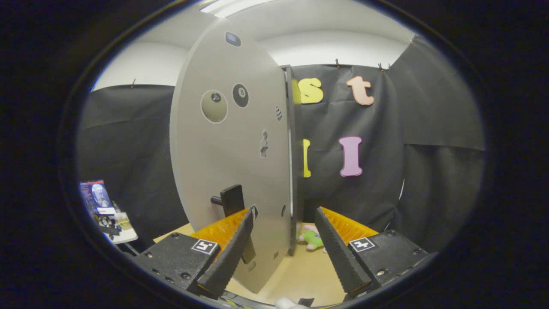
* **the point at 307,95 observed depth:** 93.2 centimeters
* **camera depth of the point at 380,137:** 79.6 centimeters
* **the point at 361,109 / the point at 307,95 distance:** 41.9 centimeters
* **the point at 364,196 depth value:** 88.4 centimeters
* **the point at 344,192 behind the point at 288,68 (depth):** 53.1 centimeters
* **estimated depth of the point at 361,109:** 81.0 centimeters
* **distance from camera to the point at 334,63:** 81.9 centimeters
